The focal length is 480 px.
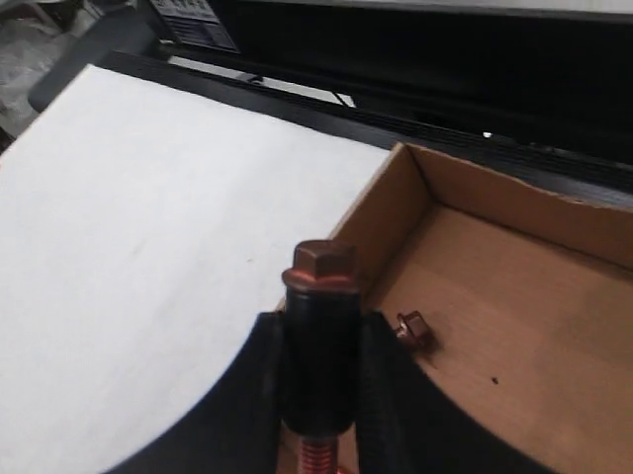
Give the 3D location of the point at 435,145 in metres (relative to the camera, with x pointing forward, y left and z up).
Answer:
(0.311, -0.072, 0.045)

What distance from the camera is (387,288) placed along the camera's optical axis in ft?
0.81

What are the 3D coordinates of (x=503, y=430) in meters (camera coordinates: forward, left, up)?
(0.194, -0.072, -0.085)

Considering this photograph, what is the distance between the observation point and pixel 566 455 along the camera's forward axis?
18.0cm

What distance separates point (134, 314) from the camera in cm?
32.3

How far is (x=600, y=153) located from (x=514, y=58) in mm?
68

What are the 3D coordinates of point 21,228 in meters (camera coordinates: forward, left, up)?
(0.449, 0.278, -0.011)

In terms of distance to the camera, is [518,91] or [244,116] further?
[244,116]

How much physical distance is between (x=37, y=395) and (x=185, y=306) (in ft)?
0.38

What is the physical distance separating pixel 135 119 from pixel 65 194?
0.10 m

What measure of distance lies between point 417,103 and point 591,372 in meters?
0.20

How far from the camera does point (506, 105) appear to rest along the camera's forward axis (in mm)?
285

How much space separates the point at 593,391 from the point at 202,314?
8.25 inches

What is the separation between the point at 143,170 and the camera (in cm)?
42.0

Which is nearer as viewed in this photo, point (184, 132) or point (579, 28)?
point (579, 28)

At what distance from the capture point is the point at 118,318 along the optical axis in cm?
32.7

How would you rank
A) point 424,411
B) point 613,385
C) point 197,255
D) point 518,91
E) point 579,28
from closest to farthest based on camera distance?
point 424,411, point 613,385, point 579,28, point 518,91, point 197,255

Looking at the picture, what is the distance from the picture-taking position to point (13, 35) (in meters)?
2.21

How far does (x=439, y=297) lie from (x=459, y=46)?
142mm

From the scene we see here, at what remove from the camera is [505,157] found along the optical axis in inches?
11.14

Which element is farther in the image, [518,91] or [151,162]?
[151,162]

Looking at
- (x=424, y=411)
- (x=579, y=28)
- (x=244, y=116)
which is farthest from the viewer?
(x=244, y=116)

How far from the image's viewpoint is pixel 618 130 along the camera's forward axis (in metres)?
0.25
